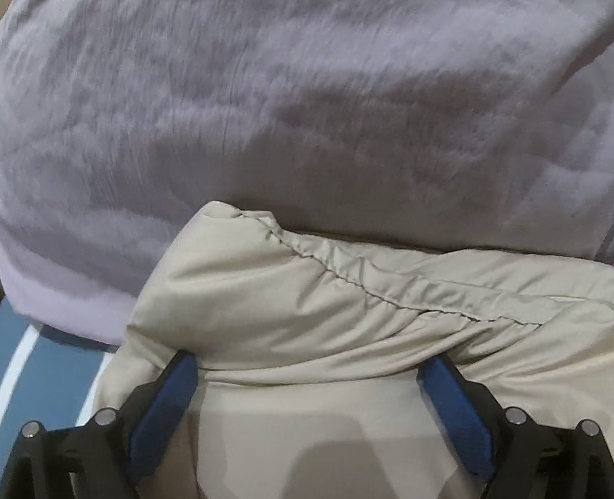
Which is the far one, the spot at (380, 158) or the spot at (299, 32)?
the spot at (380, 158)
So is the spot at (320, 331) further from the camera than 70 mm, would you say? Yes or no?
yes
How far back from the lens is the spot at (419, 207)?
129 mm
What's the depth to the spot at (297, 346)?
107 mm
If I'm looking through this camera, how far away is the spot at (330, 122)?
106 mm
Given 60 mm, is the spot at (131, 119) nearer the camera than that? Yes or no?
no
